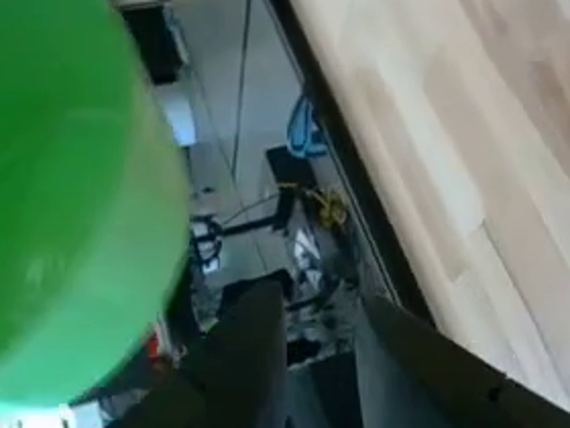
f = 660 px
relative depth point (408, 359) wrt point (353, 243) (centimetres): -336
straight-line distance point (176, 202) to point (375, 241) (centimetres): 39
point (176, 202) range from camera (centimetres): 16
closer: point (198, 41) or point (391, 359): point (391, 359)
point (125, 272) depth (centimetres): 15
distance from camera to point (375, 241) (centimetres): 54
